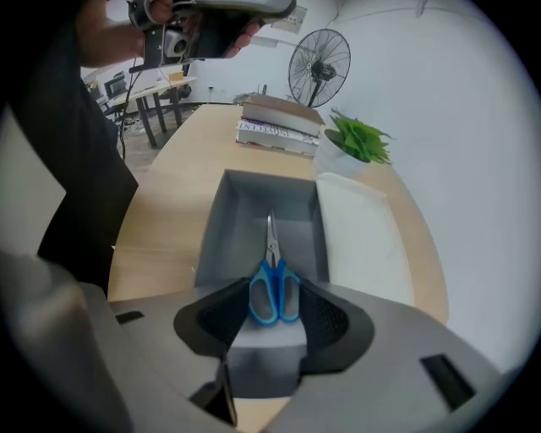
**depth of the surface at column 313, row 224
Tell me briefly.**
Looks like 21.1 cm.

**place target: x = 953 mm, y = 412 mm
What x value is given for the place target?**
953 mm

**For the log: distance between the surface at column 193, row 250 and the surface at column 253, row 321? Tell me briefly.**
Around 12.1 cm.

**Camera distance of the open grey box at column 224, row 226? Tell me briefly.**
Somewhere near 17.6 cm.

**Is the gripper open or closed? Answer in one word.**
Open

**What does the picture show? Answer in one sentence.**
The picture shows a gripper's view of a wooden table with blue-handled scissors at a grey box, next to a white tray, a potted plant and some books.

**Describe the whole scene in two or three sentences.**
A gripper reaches over a light wooden table toward a grey box with blue-handled scissors. Beside the box are a white tray, a potted green plant and a stack of books, with a fan behind them. At the upper left, a person in dark clothing holds a device, and another desk stands in the background.

**how far apart the scissors at column 271, row 253 and the open grey box at column 224, row 226
Tell me briefly.**
Straight line: 7.7 cm.

